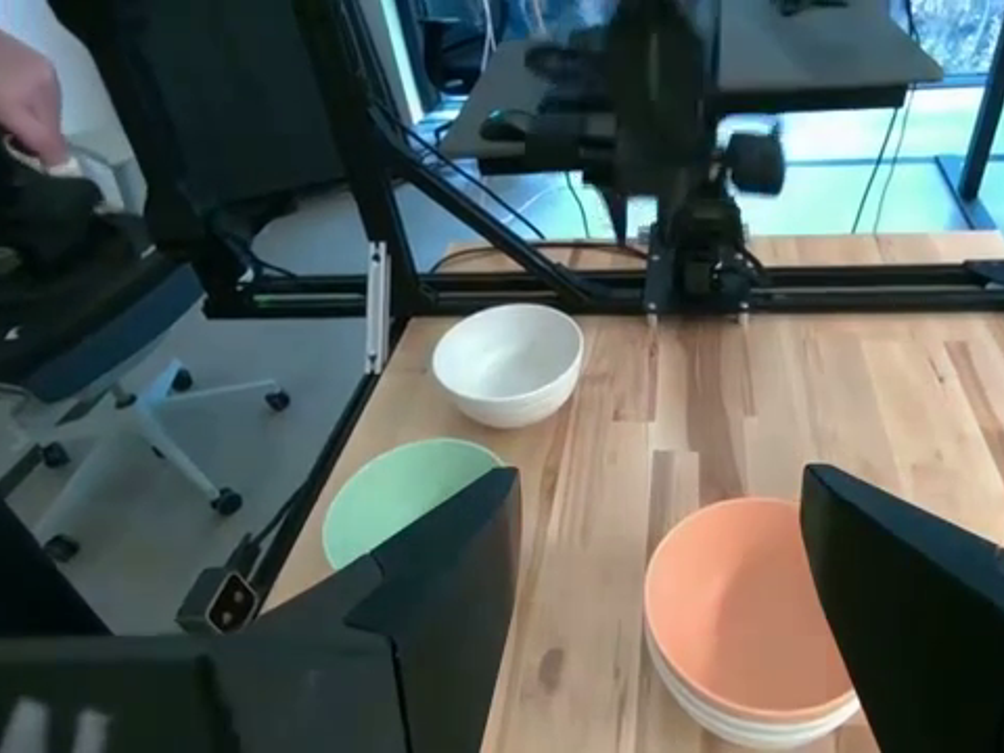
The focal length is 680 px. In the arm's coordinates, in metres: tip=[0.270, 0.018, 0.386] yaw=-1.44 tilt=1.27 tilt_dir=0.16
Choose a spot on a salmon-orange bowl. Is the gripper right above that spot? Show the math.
Salmon-orange bowl: pixel (743, 645)
Where the gripper would land: below the picture
Offset right in the picture ≈ 0.058 m
Offset up in the picture ≈ 0.164 m
Picture right, in the arm's axes = (cos(yaw), sin(yaw)) = (cos(-1.44), sin(-1.44)) = (0.130, -0.991)
Picture up, in the arm's axes = (-sin(yaw), cos(yaw)) = (0.991, 0.130)
Move = offset right · picture right + offset up · picture up = 0.058 · (0.130, -0.991) + 0.164 · (0.991, 0.130) = (0.170, -0.036) m
New position = tip + move = (0.270, 0.018) + (0.170, -0.036) = (0.440, -0.018) m
Length of the move = √(0.170² + (-0.036)²) = 0.174 m
Lined up (within 0.02 m)? 0.174 ≥ 0.02, so no
